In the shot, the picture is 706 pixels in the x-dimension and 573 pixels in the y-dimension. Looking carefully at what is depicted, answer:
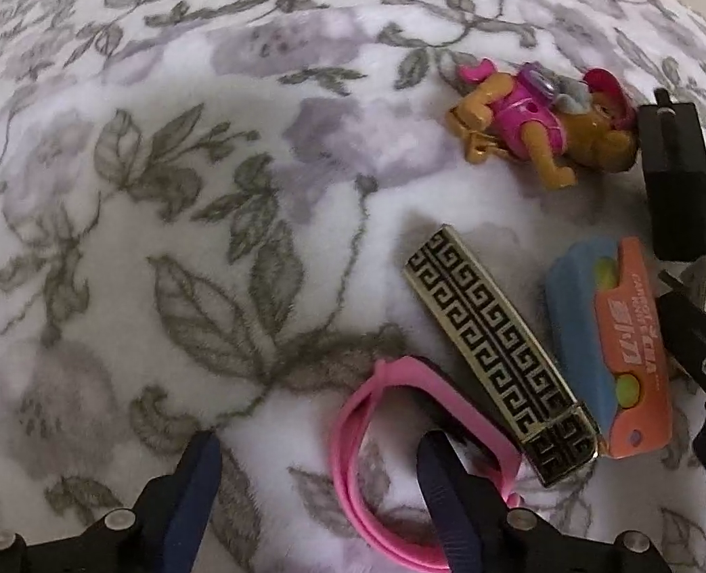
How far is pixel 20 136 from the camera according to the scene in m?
0.167

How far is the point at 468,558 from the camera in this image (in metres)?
0.069

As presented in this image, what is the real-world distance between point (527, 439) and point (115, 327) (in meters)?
0.138

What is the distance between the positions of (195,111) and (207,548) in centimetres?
17.0

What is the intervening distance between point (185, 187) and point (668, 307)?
0.180 m

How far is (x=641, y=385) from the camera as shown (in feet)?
0.335

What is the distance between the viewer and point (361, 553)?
10.6 cm

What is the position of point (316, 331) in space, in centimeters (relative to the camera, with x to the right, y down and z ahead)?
(-1.1, 1.4, 12.8)

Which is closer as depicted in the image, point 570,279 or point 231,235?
point 570,279

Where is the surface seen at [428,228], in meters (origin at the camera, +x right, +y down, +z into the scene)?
(0.026, -0.020, 0.140)

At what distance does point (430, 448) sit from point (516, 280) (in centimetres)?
6.4

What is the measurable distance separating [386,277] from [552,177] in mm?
67

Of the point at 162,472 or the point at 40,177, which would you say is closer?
the point at 162,472

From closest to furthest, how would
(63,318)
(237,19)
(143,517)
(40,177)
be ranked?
(143,517) < (63,318) < (40,177) < (237,19)

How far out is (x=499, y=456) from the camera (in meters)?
0.101

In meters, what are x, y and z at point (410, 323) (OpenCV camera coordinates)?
(0.018, 0.011, 0.129)

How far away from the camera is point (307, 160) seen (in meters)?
0.150

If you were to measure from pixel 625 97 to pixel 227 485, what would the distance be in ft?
0.637

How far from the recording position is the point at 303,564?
104 mm

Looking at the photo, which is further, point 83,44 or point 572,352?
point 83,44

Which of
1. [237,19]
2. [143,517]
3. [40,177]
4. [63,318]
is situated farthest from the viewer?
[237,19]

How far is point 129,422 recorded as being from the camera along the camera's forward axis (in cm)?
11.9

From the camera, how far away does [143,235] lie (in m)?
0.142
